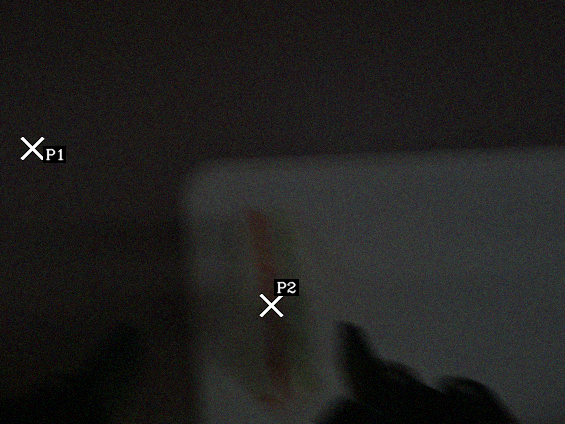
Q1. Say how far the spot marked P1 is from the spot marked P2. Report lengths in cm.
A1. 24.3 cm

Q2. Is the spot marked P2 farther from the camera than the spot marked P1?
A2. Nope

